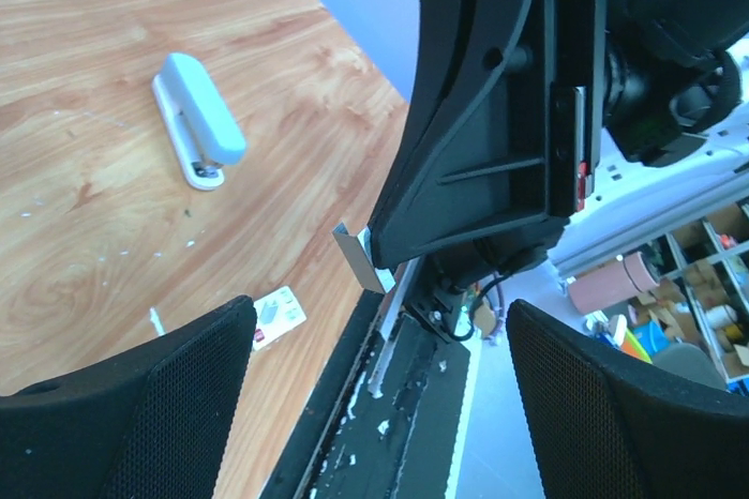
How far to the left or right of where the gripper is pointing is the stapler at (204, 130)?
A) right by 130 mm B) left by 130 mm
B
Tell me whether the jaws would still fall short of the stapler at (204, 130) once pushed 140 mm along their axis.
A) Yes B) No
A
